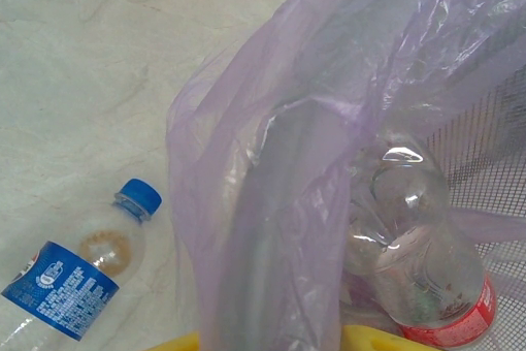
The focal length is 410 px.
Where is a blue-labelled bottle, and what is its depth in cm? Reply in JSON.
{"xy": [66, 291], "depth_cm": 24.7}
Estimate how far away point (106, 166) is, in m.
0.332
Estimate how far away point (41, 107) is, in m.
0.331
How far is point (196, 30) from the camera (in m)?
0.399
